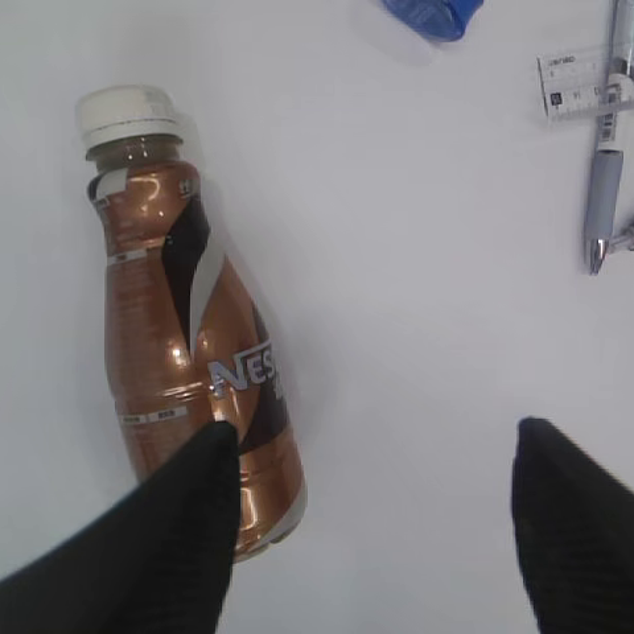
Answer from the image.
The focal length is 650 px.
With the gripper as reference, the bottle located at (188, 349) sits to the left.
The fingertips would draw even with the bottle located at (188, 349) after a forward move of 3.5 inches.
